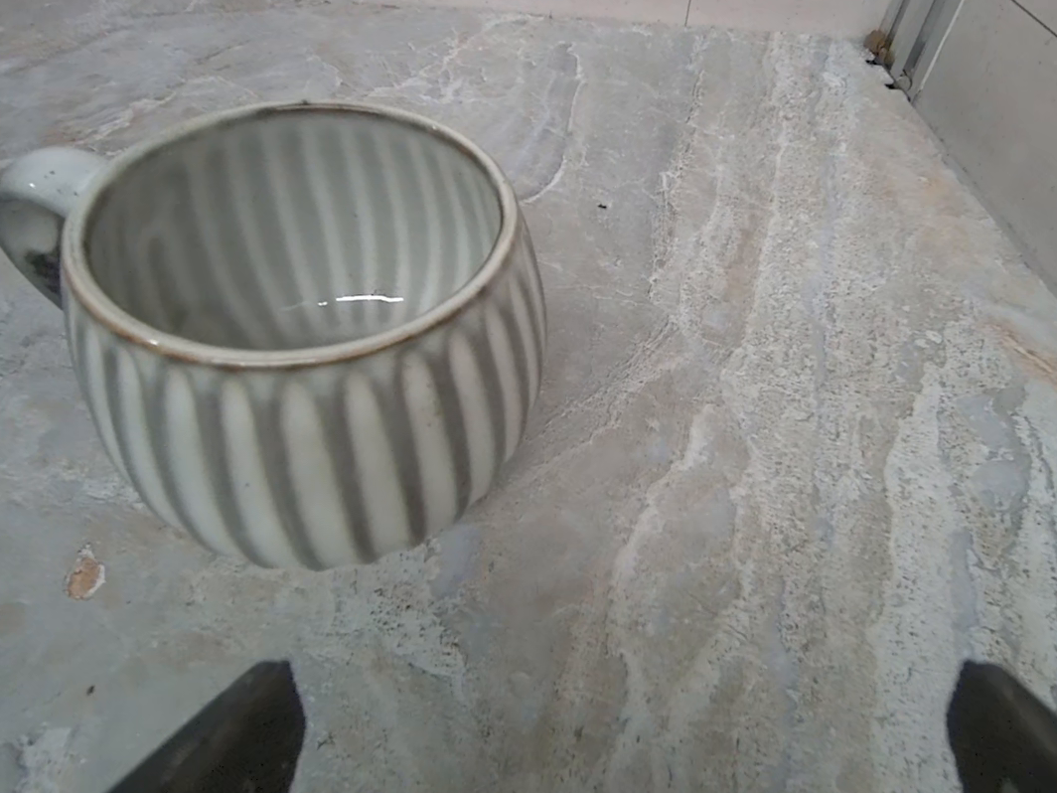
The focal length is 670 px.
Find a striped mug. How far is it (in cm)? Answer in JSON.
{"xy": [291, 277], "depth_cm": 18.2}
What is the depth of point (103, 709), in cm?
14.5
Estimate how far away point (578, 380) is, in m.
0.222
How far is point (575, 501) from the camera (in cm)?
19.3
